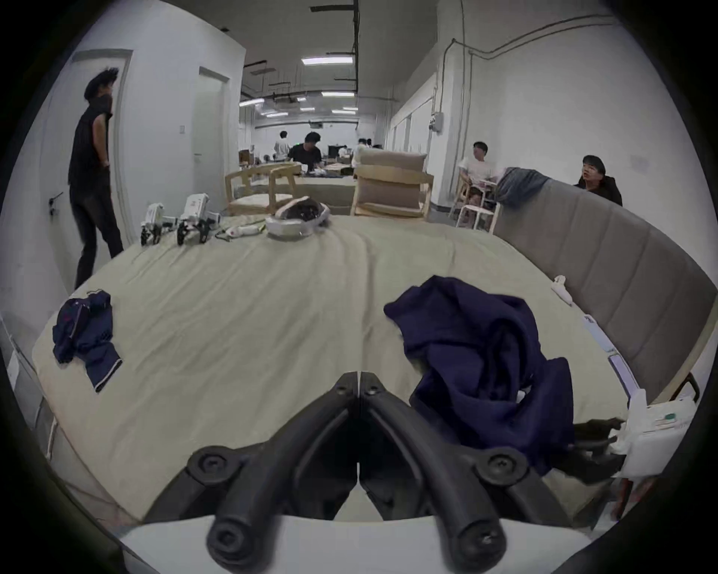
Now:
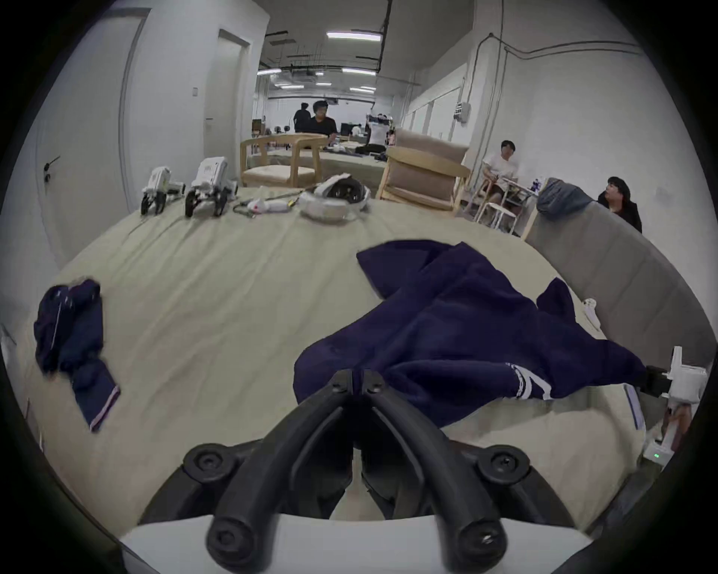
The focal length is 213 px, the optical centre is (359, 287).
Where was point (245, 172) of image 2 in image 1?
[231, 203]
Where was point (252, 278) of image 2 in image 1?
[221, 284]
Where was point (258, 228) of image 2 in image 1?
[231, 249]
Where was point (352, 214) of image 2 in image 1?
[309, 230]
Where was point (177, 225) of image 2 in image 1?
[171, 251]
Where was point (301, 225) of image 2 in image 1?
[266, 244]
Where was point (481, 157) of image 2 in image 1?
[458, 162]
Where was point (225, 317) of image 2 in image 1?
[199, 309]
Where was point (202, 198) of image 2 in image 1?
[190, 229]
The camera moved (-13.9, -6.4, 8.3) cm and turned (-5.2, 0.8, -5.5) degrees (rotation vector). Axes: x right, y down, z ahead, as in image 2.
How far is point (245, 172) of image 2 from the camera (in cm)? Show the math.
Match in image 1: (231, 203)
Lens distortion: too large to triangulate
Estimated depth ≈ 122.7 cm
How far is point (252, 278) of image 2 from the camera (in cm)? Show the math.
Match in image 1: (221, 284)
Lens distortion: too large to triangulate
Estimated depth ≈ 34.9 cm
